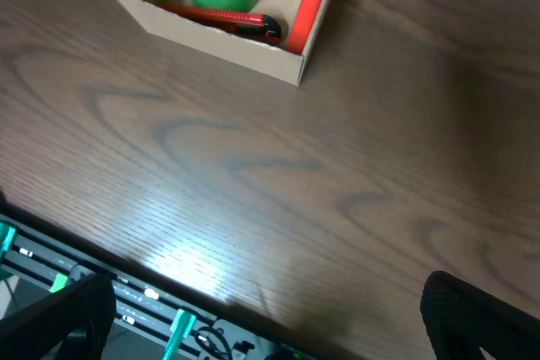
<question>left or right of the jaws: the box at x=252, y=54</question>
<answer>Hmm, left.</answer>
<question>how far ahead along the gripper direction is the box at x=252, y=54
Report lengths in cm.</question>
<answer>26.6 cm in the pointing direction.</answer>
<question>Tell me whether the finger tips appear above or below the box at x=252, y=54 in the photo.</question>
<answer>In the photo, the finger tips are below the box at x=252, y=54.</answer>
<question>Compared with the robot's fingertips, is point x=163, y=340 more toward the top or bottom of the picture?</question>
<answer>Point x=163, y=340 is closer to the bottom edge than the robot's fingertips.</answer>
